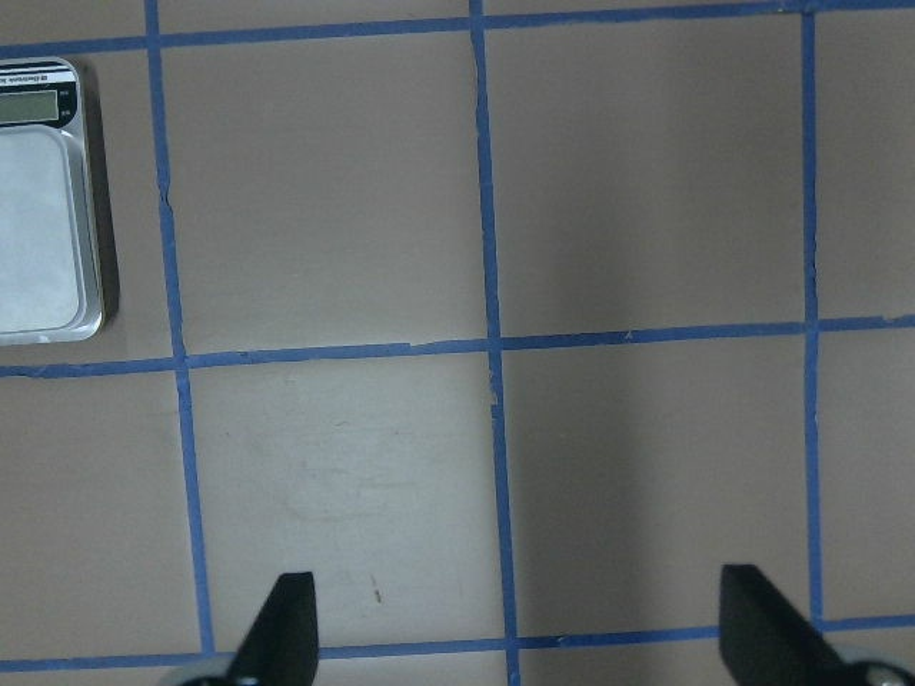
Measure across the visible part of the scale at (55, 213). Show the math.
Real size ≈ 20.2 cm
Edge pixels: (55, 57), (55, 340)
Size in the image = 340 - 57 = 283 px
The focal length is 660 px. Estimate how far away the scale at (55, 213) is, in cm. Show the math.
Distance from the camera = focal length * real size / size in the image = 660 * 20.2 / 283 = 47.1 cm
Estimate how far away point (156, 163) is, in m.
0.497
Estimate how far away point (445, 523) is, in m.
0.517
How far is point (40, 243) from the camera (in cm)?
46.4
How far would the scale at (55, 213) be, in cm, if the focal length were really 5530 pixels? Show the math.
Distance from the camera = focal length * real size / size in the image = 5530 * 20.2 / 283 = 394.7 cm
